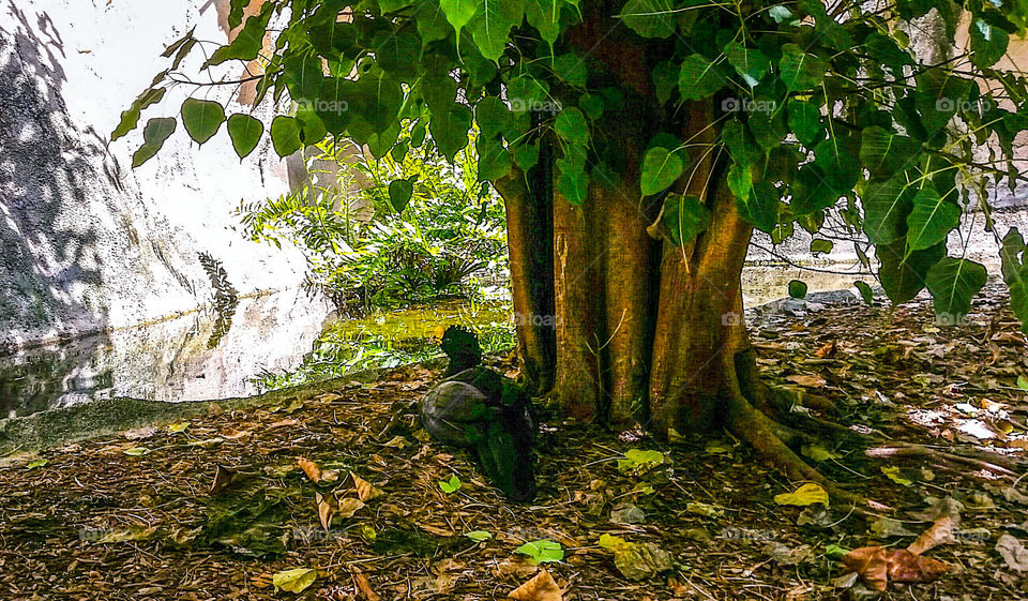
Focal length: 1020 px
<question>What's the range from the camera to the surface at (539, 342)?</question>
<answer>111.0 in</answer>
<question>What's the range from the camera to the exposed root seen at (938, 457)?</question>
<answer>92.9 in</answer>
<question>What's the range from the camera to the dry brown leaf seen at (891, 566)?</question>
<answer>76.5 in</answer>
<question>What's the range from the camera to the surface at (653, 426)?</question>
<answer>100.6 in</answer>
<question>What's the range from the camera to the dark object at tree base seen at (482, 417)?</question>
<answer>96.3 in</answer>
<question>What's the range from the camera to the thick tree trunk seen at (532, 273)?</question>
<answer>110.1 in</answer>
